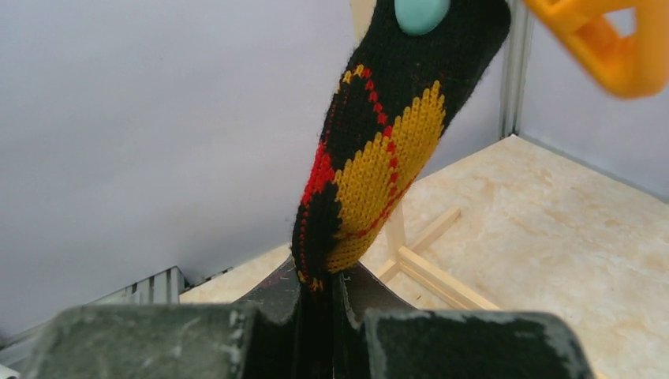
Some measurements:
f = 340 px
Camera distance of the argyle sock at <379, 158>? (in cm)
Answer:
~7.5 centimeters
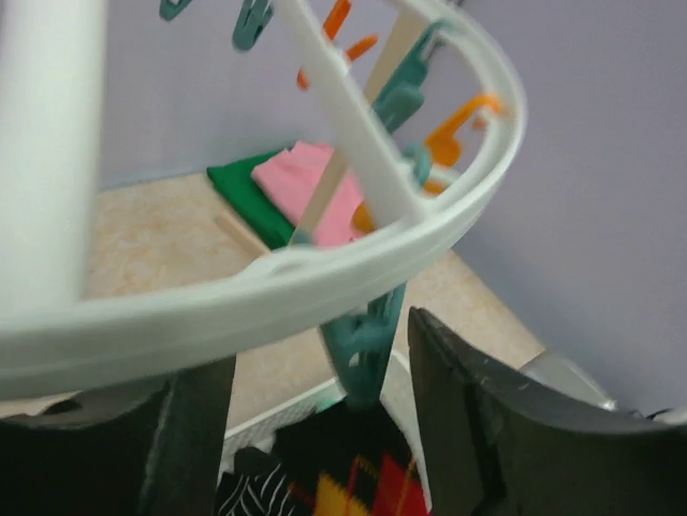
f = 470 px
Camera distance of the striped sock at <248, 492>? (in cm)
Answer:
~43.3 centimeters
